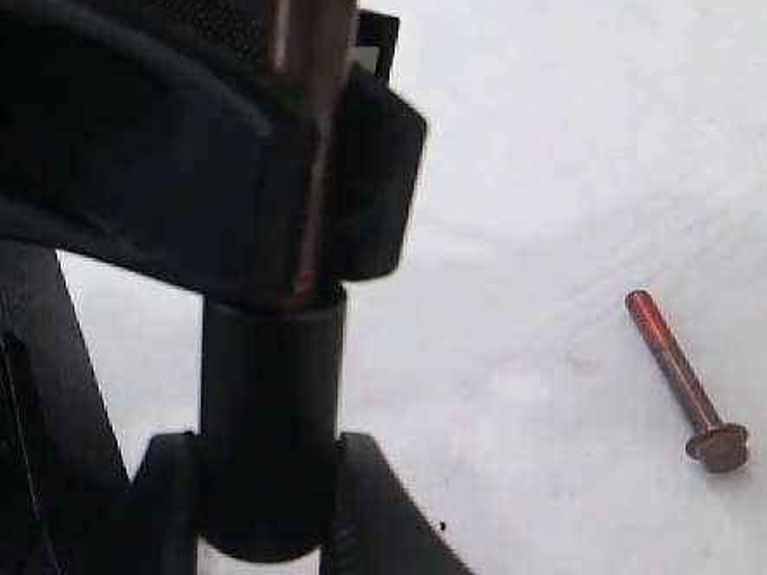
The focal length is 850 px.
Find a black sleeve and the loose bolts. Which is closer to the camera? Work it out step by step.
Black sleeve: pixel (270, 406), depth ≈ 9.9 cm
Loose bolts: pixel (686, 387), depth ≈ 30.5 cm
Compare the depths: 9.9 < 30.5
Answer: black sleeve
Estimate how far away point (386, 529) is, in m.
0.089
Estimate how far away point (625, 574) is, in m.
0.290
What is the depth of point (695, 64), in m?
0.382
